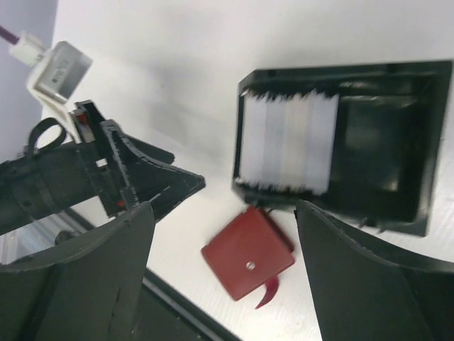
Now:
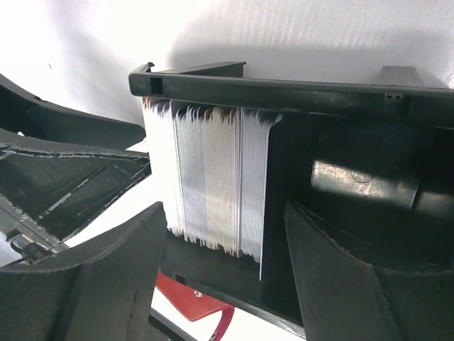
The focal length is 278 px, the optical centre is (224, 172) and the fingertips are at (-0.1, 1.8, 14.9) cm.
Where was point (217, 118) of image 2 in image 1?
[297, 98]
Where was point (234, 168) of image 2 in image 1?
[305, 129]
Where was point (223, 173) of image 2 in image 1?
[297, 133]
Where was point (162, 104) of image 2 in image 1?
[261, 94]
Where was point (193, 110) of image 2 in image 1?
[282, 95]
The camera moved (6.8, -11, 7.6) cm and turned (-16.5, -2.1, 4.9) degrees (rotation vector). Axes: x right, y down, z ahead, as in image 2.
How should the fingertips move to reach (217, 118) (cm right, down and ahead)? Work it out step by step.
Match in image 1: (297, 98)
Lens distortion: small
With the camera's turn undone = (297, 98) rotated by (16.5, 2.1, -4.9) degrees = (308, -7)
Parallax in y = -7 - 118 = -125 px
Pixels from centre = -7 - 172 = -179 px
Depth = (focal length × move down - pixels from centre × move ahead) / parallax = (278 × (-11) - (-179) × 7.6) / (-125) = (-3058 - (-1360.4)) / (-125) = -1697.6 / (-125) = 13.6 cm
Right of the camera = (x - centre x) × depth / focal length = (217 - 224) × 13.6 / 278 = -0.3 cm
Down from the camera = (y - centre y) × depth / focal length = (118 - 172) × 13.6 / 278 = -2.6 cm
From the fingertips = (right, down, depth) - fingertips = (-0.3, -2.6, 13.6) - (-0.1, 1.8, 14.9) = (-0.2, -4.4, -1.3) cm
Between the fingers? no
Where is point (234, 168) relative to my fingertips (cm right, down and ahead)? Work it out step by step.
Match in image 1: (305, 129)
Lens distortion: small
With the camera's turn undone = (305, 129) rotated by (16.5, 2.1, -4.9) degrees = (317, 31)
Parallax in y = 31 - 168 = -137 px
Pixels from centre = 31 - 172 = -141 px
Depth = (focal length × move down - pixels from centre × move ahead) / parallax = (278 × (-11) - (-141) × 7.6) / (-137) = (-3058 - (-1071.6)) / (-137) = -1986.4 / (-137) = 14.5 cm
Right of the camera = (x - centre x) × depth / focal length = (234 - 224) × 14.5 / 278 = 0.5 cm
Down from the camera = (y - centre y) × depth / focal length = (168 - 172) × 14.5 / 278 = -0.2 cm
From the fingertips = (right, down, depth) - fingertips = (0.5, -0.2, 14.5) - (-0.1, 1.8, 14.9) = (0.6, -2.0, -0.4) cm
Between the fingers? maybe
